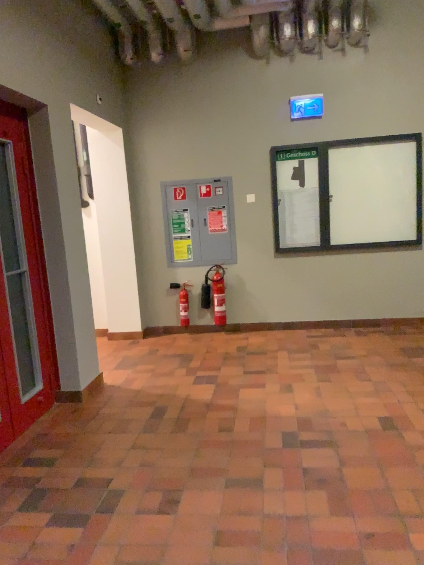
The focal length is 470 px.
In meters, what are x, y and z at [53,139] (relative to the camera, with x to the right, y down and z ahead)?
(-1.13, -0.98, 3.36)

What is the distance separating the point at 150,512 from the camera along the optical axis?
7.28 ft

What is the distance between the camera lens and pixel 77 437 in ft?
9.86

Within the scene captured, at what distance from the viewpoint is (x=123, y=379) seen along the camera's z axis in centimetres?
400

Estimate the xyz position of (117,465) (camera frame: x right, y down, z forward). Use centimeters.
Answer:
(-53, 106, 264)

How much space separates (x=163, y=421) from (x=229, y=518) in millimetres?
1107

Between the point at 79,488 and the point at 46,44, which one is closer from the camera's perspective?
the point at 79,488

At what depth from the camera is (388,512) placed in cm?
212

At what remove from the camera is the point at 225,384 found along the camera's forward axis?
3766mm

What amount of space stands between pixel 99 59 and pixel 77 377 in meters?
2.92

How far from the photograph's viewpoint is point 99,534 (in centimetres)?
209

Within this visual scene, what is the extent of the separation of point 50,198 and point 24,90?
75cm

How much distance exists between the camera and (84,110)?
406 centimetres

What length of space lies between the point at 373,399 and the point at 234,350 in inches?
64.1

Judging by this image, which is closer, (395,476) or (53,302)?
(395,476)

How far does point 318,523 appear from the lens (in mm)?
2068

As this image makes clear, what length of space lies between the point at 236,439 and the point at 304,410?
0.59m

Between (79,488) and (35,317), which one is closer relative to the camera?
(79,488)

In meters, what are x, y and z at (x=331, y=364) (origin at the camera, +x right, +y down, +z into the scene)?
(1.03, 0.76, 4.05)

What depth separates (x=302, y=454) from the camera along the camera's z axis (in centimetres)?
262

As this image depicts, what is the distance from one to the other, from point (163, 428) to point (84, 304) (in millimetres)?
1271
